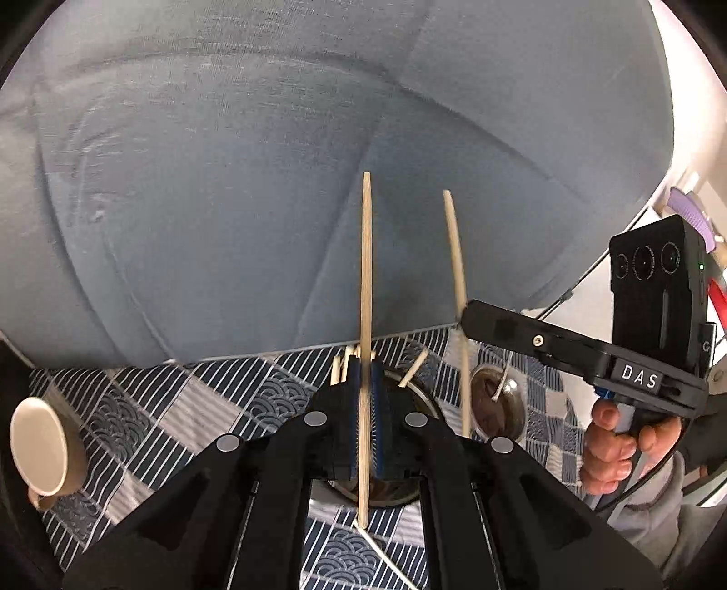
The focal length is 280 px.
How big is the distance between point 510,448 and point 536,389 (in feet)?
1.889

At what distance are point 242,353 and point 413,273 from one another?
0.708 ft

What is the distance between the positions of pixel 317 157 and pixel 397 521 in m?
0.377

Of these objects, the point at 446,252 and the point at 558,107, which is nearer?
the point at 558,107

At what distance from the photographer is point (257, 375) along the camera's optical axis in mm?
310

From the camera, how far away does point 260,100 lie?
0.100m

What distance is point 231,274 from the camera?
0.623ft

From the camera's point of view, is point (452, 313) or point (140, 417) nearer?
point (140, 417)

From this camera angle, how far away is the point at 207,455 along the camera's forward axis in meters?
0.059

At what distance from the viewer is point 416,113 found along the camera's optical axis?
13.2 centimetres

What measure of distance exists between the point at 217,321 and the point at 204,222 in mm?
117

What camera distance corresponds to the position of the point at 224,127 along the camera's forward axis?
0.340 feet

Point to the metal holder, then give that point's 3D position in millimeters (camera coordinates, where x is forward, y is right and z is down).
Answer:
(409, 490), at (152, 31, 130)

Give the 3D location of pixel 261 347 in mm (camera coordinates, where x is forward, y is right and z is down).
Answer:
(307, -119, 61)

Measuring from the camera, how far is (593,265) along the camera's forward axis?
0.625 m

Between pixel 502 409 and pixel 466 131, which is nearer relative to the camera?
pixel 466 131

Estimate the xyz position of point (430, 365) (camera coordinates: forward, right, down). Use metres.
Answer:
(0.427, 0.106, 0.111)

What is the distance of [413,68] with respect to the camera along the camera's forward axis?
107 millimetres
